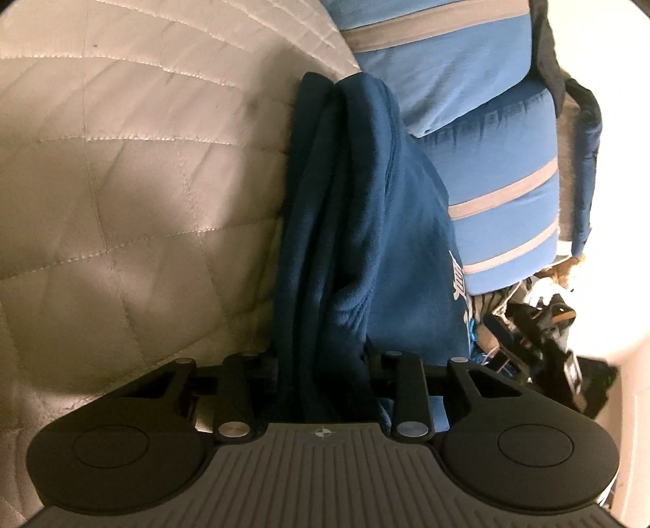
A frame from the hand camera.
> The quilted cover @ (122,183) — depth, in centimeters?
9.2 centimeters.
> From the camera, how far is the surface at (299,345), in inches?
4.8 inches.
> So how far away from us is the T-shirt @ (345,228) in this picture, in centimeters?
14.0 centimeters.
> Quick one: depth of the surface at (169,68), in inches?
4.3 inches.
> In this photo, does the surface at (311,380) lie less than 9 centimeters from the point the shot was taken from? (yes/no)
No.
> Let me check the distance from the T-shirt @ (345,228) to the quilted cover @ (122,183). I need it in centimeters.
9.9 centimeters.
